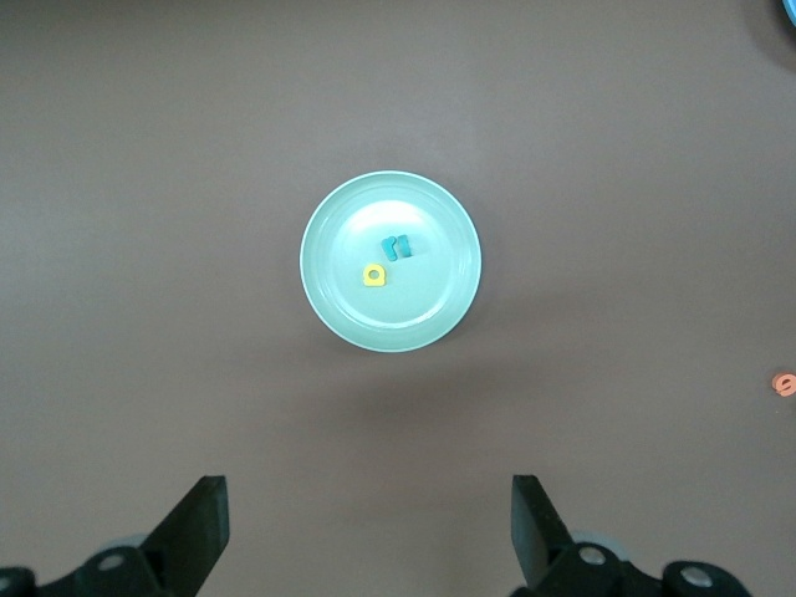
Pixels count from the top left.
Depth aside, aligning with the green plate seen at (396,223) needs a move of 0.3 cm to the right and 11.9 cm up.
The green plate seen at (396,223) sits 53.9 cm from the camera.
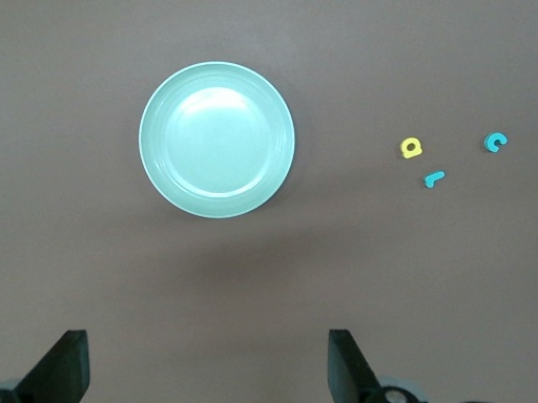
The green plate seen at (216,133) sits 53.4 cm from the camera.
